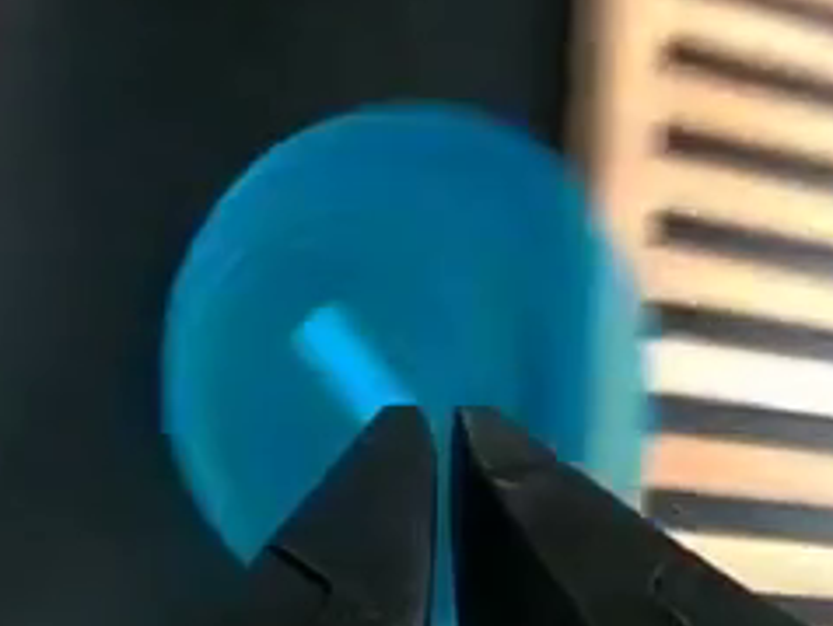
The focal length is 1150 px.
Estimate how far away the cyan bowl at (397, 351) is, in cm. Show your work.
True span ≈ 12.4 cm
Edges: (196, 507), (600, 224)
Span in the image = √((600 - 196)² + (507 - 224)²) = 493 px
Distance = focal length · true span / span in the image = 1150 · 12.4 / 493 = 28.9 cm
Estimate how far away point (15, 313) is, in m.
0.26
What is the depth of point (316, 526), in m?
0.08
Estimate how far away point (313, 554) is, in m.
0.07
